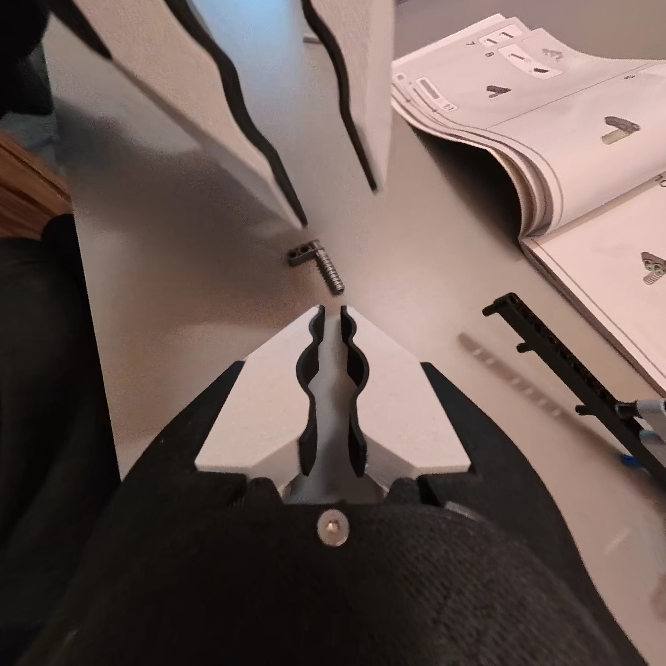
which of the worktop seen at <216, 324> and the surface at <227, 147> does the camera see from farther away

worktop seen at <216, 324>

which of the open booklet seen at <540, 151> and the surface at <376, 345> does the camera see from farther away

open booklet seen at <540, 151>

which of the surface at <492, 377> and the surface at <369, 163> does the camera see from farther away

surface at <492, 377>

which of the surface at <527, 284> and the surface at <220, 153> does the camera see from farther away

surface at <527, 284>

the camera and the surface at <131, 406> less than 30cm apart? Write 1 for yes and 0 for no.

1

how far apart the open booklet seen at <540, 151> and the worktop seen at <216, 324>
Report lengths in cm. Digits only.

19.8

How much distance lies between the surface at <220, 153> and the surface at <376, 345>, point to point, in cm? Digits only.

8.1

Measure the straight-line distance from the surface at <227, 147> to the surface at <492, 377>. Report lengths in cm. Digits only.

15.5

